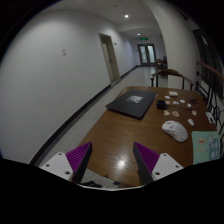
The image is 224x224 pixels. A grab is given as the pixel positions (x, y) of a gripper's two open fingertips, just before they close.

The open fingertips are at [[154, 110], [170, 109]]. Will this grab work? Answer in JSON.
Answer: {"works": false, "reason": "misses"}

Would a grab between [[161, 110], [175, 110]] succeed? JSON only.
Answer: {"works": false, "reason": "misses"}

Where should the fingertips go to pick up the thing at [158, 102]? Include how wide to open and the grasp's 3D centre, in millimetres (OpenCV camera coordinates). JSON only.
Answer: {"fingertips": [[155, 103], [166, 108]], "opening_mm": 74, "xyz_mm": [270, -32, 430]}

